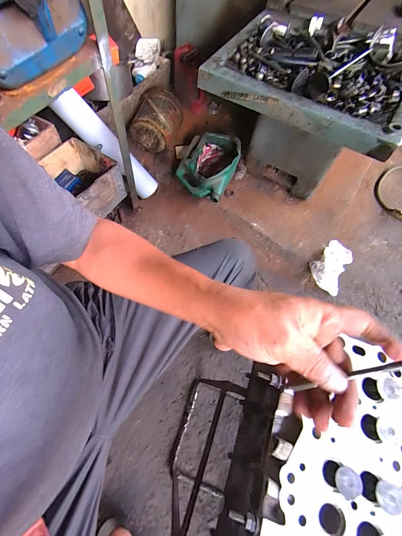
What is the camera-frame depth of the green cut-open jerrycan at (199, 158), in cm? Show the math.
Opposite edges: (226, 134), (194, 197)
Actual span parallel to the image plane ~ 29.6 cm
Span in pixels = sqrt((226 - 194)**2 + (197 - 134)**2) = 71 px
Focal length ~ 250 px
Distance from the camera = focal length * actual span / span in pixels = 250 * 29.6 / 71 = 104.2 cm
